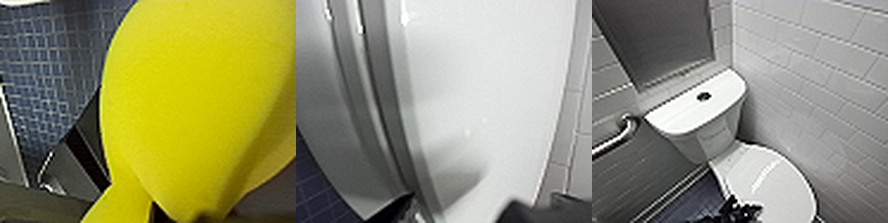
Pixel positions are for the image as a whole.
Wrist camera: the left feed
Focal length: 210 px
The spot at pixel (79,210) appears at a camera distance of 235 millimeters.
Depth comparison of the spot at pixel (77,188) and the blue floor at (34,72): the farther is the blue floor at (34,72).
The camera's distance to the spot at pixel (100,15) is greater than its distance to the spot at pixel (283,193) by 350 millimeters.
